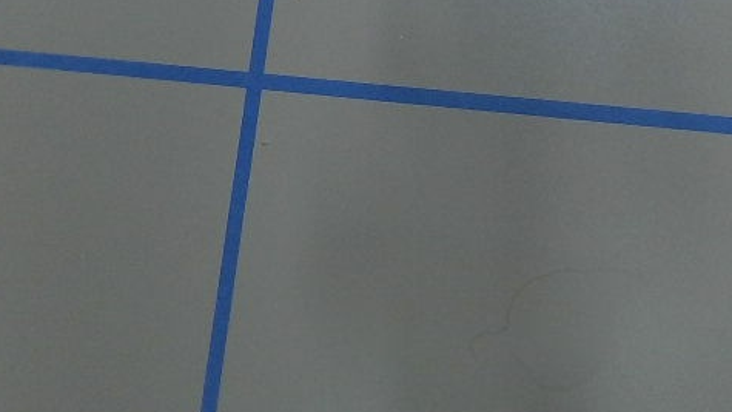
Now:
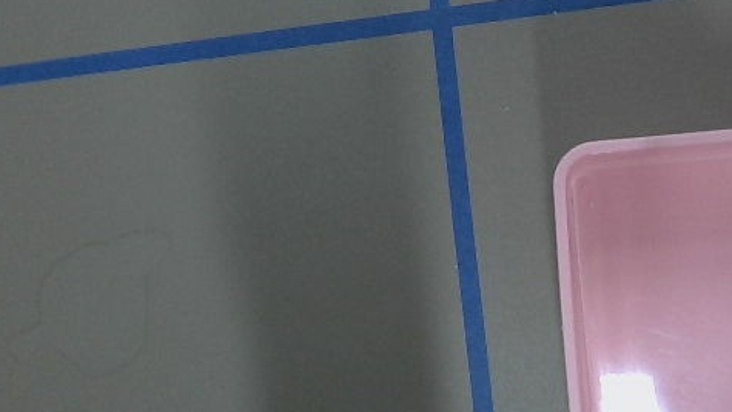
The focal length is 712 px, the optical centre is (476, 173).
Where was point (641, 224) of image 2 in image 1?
out of view
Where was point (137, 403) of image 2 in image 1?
out of view
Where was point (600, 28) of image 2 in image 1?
out of view
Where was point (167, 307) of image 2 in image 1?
[627, 345]
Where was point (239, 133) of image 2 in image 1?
[730, 205]
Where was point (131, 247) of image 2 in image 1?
[606, 283]
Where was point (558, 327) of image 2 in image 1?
out of view
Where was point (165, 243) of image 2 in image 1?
[639, 286]
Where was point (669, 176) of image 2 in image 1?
out of view
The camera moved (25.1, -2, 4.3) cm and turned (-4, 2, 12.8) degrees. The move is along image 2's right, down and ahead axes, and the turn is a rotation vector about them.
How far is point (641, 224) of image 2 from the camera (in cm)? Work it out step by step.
In image 1: out of view, so can't triangulate
Depth ≈ 35.2 cm
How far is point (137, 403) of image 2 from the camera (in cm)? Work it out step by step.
In image 1: out of view, so can't triangulate
Depth ≈ 37.6 cm
